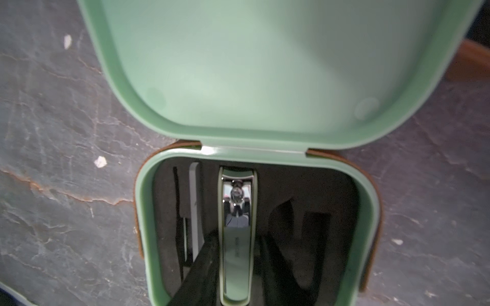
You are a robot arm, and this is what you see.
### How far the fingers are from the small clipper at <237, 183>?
1.5 in

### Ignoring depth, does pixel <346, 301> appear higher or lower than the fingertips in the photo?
lower

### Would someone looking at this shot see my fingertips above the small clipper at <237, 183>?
no

